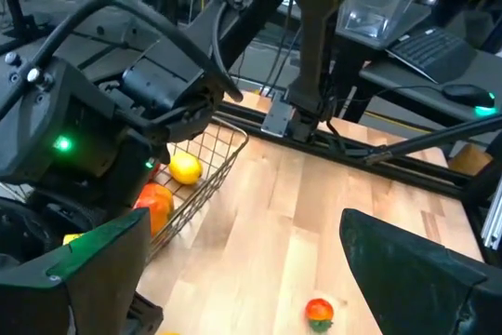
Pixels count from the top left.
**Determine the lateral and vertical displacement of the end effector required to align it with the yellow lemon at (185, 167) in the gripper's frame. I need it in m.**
You'd move 0.07m to the left and 0.11m down.

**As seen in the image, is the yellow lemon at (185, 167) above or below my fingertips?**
In the image, the yellow lemon at (185, 167) is above the fingertips.

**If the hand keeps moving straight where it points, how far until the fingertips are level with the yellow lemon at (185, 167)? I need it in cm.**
Something like 38cm.

